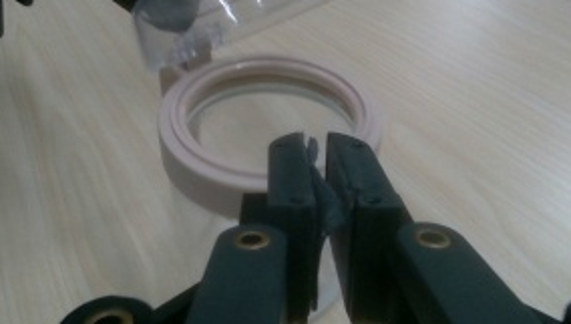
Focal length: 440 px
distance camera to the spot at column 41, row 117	28.7 cm
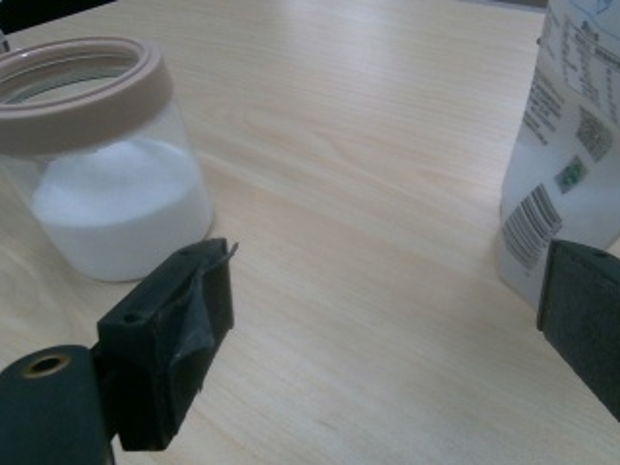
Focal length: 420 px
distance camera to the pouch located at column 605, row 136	13.3 cm
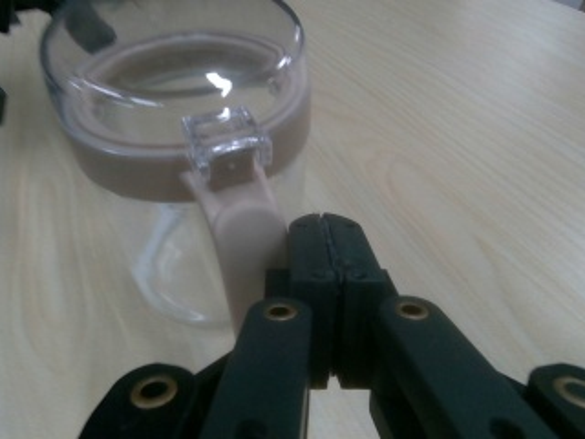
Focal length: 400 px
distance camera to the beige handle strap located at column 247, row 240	9.3 cm
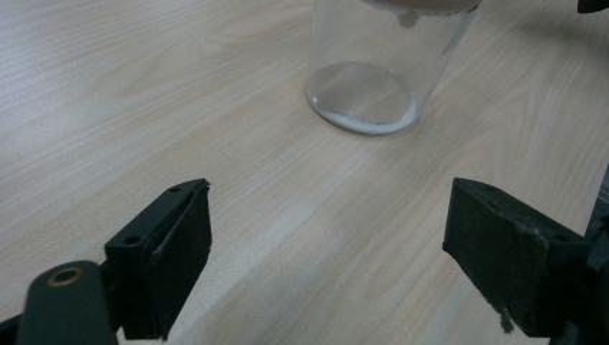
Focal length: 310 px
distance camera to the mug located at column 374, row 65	15.5 cm
